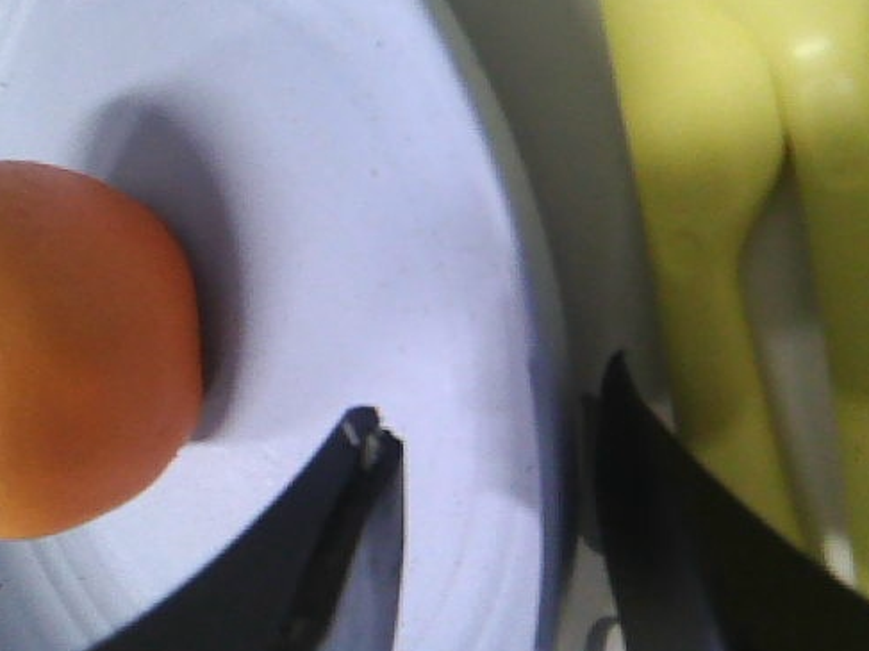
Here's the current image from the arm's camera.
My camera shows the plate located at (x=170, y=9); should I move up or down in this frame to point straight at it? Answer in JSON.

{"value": "up"}

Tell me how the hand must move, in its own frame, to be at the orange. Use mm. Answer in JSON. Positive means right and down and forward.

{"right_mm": -73, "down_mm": -2, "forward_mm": 33}

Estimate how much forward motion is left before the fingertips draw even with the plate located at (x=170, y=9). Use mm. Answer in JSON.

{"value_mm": 84}

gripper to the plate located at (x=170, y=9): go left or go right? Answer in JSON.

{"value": "left"}

